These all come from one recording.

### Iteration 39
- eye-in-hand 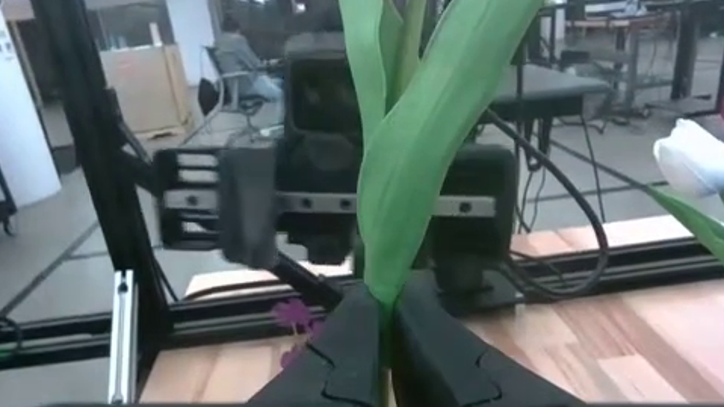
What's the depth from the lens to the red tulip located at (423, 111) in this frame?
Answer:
Approximately 10 centimetres.
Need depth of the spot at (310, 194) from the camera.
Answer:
Approximately 25 centimetres.

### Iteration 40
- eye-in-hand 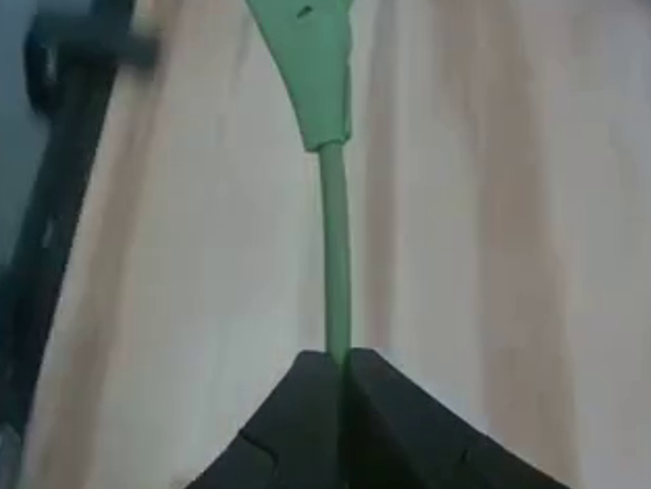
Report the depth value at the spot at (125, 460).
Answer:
Approximately 24 centimetres.
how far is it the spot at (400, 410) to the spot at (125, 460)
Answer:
Approximately 19 centimetres.
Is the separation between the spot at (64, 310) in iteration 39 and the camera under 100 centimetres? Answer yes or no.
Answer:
No.

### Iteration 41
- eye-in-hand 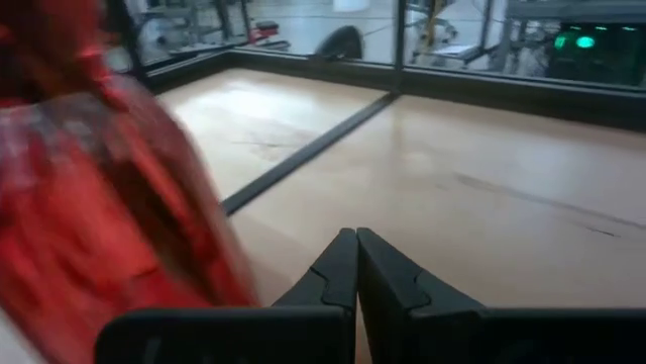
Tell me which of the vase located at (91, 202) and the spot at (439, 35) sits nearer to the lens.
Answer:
The vase located at (91, 202).
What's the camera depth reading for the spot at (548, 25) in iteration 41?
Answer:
Approximately 227 centimetres.
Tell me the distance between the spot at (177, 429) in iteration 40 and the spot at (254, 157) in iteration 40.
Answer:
Approximately 13 centimetres.

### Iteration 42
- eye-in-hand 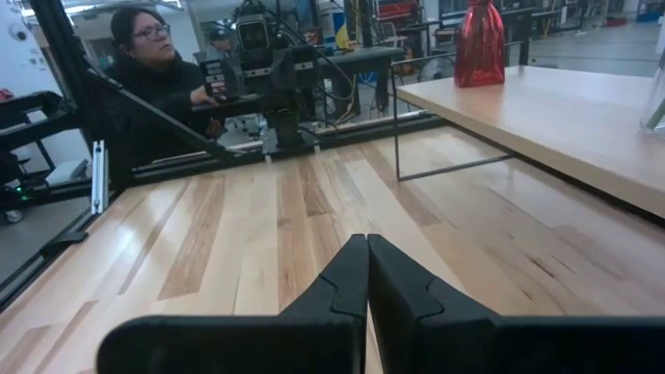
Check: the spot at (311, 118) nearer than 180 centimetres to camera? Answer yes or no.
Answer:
Yes.
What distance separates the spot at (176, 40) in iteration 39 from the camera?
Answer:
Approximately 425 centimetres.
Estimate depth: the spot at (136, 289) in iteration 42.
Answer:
Approximately 39 centimetres.
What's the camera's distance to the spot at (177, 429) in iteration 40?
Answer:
Approximately 25 centimetres.
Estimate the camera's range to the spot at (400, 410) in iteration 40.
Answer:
Approximately 8 centimetres.
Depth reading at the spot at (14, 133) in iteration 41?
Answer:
Approximately 7 centimetres.
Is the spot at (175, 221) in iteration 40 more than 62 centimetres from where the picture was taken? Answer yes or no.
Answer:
No.
